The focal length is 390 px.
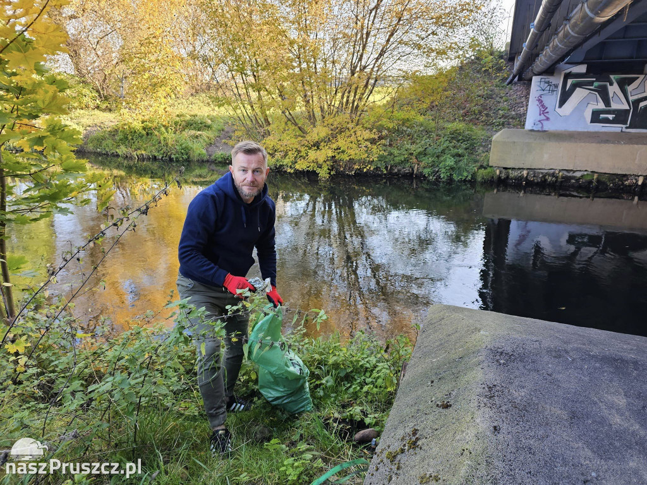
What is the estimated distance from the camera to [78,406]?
211cm

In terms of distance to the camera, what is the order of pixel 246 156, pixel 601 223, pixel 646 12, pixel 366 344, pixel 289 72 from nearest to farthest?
pixel 246 156 → pixel 366 344 → pixel 646 12 → pixel 601 223 → pixel 289 72

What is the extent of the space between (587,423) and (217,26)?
14335 millimetres

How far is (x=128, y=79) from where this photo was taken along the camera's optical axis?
21.8 meters

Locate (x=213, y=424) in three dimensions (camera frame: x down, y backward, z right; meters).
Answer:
(1.11, -2.42, -0.67)

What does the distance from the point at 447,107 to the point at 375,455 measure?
19.3m

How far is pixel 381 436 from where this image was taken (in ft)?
5.57

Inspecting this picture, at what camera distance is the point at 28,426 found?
6.46ft

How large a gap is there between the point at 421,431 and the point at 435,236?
311 inches

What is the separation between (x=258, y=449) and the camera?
2.29 metres

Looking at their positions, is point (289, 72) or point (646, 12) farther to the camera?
point (289, 72)

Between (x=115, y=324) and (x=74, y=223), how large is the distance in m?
5.85

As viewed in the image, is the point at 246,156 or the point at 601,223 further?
the point at 601,223

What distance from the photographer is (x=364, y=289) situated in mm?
6184

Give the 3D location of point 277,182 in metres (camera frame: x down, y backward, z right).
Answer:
(-2.41, -15.91, -1.85)

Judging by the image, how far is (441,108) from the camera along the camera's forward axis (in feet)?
60.5

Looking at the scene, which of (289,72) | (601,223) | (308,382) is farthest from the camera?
(289,72)

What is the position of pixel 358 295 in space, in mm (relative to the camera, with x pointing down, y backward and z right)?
(799, -5977, 531)

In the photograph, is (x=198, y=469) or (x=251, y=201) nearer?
(x=198, y=469)

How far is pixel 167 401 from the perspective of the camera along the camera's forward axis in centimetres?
250

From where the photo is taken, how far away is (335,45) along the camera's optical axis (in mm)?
12484

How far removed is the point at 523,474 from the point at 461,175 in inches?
615

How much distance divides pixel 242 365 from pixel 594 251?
8.16m
